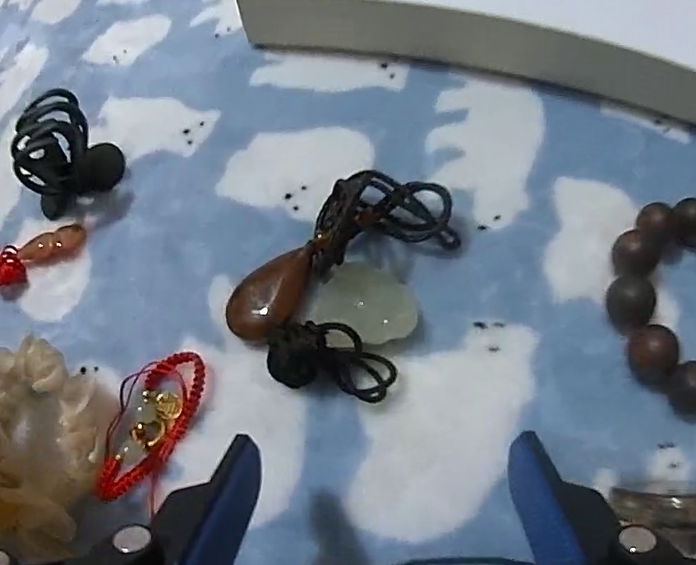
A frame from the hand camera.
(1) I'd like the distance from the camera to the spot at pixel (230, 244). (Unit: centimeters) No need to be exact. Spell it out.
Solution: Nineteen centimetres.
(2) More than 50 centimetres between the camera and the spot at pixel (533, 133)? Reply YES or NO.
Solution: NO.
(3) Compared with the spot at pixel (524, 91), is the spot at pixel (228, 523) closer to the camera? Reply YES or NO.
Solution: YES.
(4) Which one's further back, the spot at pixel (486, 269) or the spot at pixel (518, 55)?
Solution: The spot at pixel (518, 55).
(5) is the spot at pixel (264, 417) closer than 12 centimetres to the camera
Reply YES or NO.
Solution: NO.
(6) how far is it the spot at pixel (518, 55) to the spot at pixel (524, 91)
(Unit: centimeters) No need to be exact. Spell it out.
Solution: Two centimetres.
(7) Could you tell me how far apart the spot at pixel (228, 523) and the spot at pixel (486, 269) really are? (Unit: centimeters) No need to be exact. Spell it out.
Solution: Thirteen centimetres.
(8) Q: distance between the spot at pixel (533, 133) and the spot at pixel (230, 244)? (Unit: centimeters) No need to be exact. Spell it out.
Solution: Fourteen centimetres.
